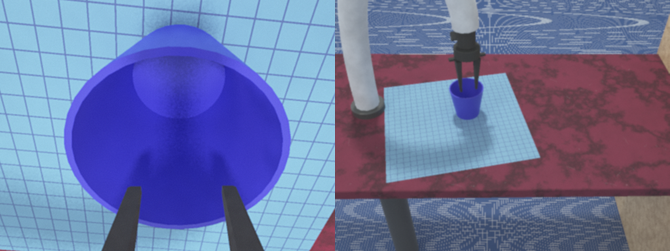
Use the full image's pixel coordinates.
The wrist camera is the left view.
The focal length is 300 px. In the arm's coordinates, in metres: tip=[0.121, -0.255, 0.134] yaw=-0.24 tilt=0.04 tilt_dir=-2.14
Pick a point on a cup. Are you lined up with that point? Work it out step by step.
Cup: at (177, 130)
Going straight down, the gripper lands at: (182, 100)
Gap right in the picture: about -0.003 m
Gap up in the picture: about -0.015 m
Picture right, in the arm's axes = (cos(yaw), sin(yaw)) = (cos(-0.24), sin(-0.24)) = (0.971, -0.238)
Picture up, in the arm's axes = (-sin(yaw), cos(yaw)) = (0.238, 0.971)
Move = gap right * picture right + gap up * picture up = -0.003 * (0.971, -0.238) + (-0.015) * (0.238, 0.971) = (-0.006, -0.014) m
Goal = tip + move = (0.121, -0.255) + (-0.006, -0.014) = (0.115, -0.269) m
Length of the move = sqrt((-0.006)^2 + (-0.014)^2) = 0.015 m
Lined up (within 0.02 m)? 0.015 < 0.02, so yes
